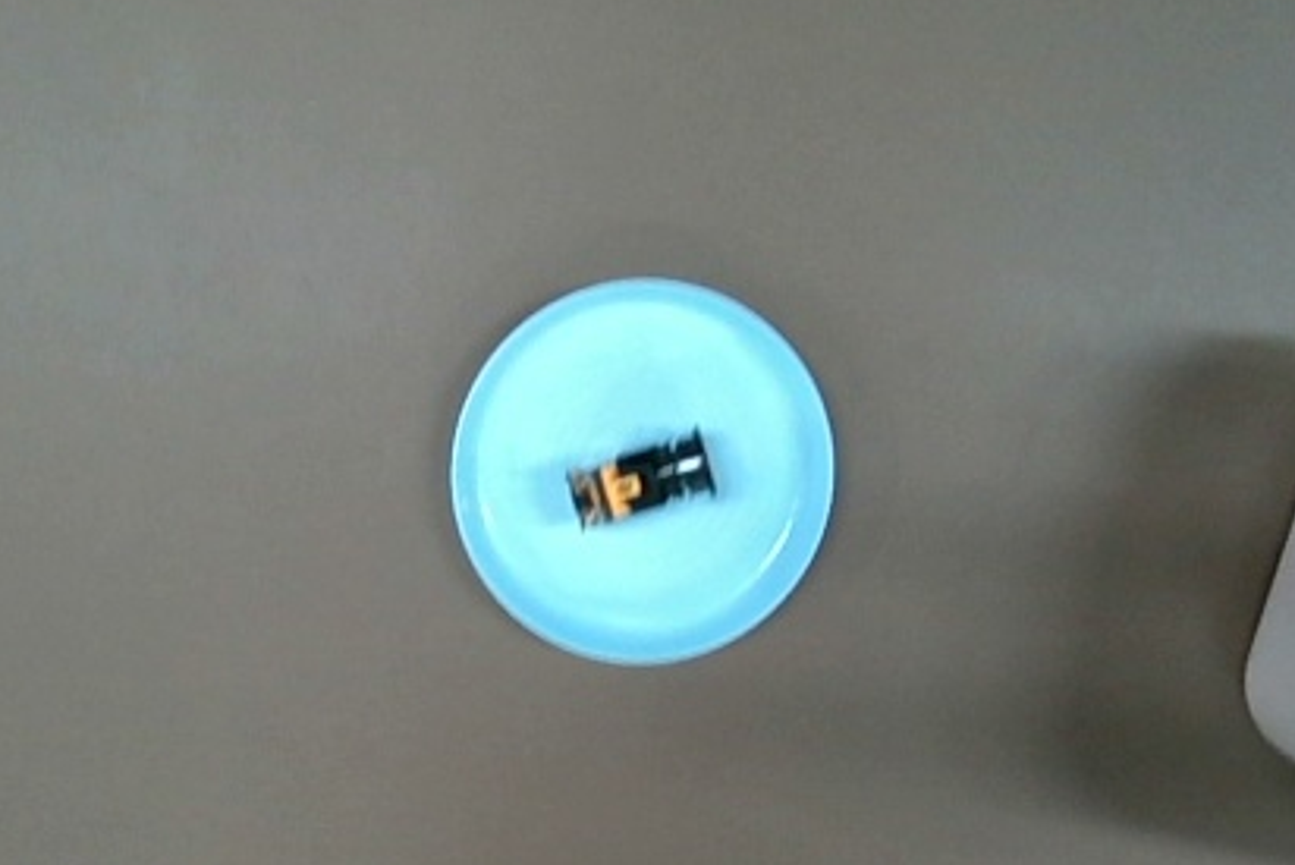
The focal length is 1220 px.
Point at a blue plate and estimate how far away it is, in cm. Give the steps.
Pixel: (623, 366)
Endpoints: (642, 281), (642, 662)
Size in pixels = 662 - 281 = 381 px
Physical size ≈ 18.6 cm
Distance from the camera = focal length * physical size / size in pixels = 1220 * 18.6 / 381 = 59.6 cm
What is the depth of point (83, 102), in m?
0.588
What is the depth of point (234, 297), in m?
0.602
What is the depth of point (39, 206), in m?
0.597
